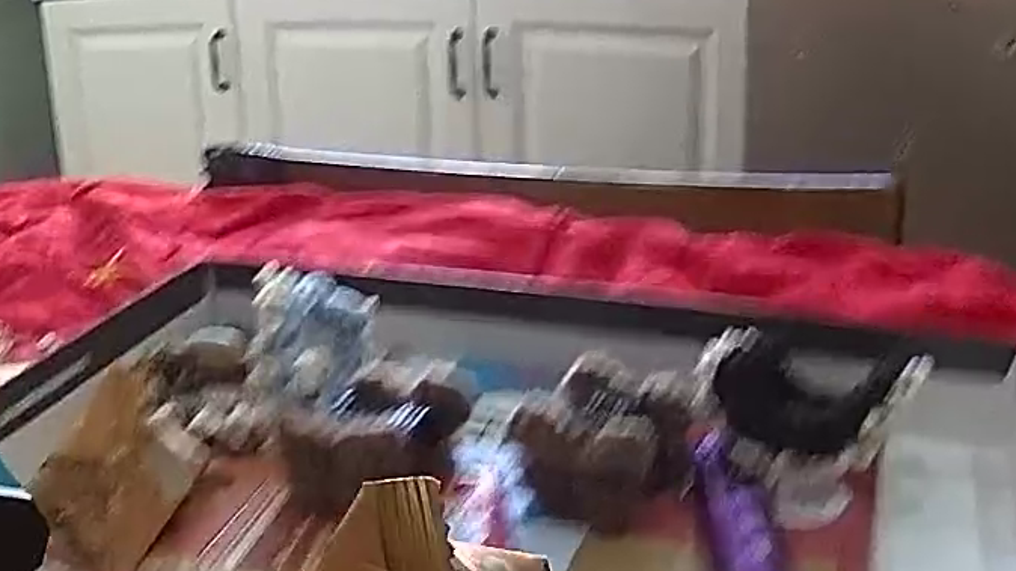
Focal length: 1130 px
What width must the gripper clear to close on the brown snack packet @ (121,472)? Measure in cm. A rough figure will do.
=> 4 cm
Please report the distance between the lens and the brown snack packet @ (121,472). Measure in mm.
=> 311 mm
